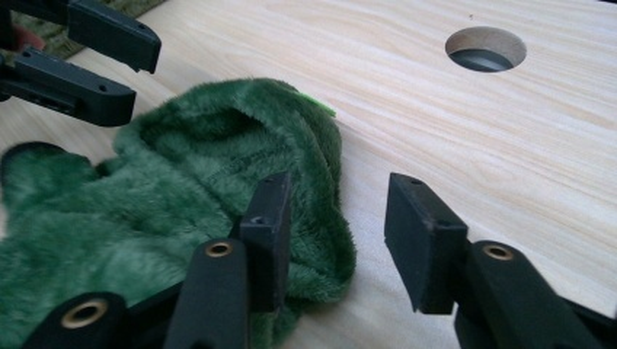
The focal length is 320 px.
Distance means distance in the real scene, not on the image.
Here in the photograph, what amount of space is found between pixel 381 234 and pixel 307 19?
0.641 feet

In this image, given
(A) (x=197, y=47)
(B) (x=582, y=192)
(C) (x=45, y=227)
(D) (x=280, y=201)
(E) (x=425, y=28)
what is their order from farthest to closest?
(A) (x=197, y=47), (E) (x=425, y=28), (B) (x=582, y=192), (C) (x=45, y=227), (D) (x=280, y=201)

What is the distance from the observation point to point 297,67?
22.9 centimetres

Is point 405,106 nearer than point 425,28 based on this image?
Yes

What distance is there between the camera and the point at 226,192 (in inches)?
5.86

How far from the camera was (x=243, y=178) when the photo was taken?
0.159 meters

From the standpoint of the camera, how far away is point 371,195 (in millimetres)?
164

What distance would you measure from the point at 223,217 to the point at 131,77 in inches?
7.31

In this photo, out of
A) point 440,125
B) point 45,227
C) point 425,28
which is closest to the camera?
point 45,227

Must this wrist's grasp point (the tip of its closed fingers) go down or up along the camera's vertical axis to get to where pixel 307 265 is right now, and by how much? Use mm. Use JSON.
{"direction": "down", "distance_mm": 30}

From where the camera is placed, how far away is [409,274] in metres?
0.083

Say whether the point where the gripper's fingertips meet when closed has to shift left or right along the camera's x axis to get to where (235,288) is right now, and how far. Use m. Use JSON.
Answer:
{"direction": "left", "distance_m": 0.022}

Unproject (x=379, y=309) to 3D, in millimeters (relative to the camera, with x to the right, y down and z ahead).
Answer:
(30, 57, 134)

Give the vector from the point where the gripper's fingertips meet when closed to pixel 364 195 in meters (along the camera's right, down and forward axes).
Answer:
(0.020, 0.005, 0.052)

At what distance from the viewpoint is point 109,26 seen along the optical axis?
15.8 cm

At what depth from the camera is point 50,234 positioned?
0.119 m

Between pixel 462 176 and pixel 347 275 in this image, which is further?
pixel 462 176

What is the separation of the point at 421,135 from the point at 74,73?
0.172 meters

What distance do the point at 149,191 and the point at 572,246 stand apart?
185mm

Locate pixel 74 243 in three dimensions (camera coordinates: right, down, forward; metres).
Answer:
(-0.085, 0.025, 0.115)

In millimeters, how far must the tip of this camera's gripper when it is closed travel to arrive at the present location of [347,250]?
30

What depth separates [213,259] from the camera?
0.064 meters

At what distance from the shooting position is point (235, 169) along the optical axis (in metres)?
0.162

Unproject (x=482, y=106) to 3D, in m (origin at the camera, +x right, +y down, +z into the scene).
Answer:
(0.103, -0.040, 0.186)

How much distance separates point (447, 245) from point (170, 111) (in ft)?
0.522

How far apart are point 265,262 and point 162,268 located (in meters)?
0.037

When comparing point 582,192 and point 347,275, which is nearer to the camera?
point 347,275
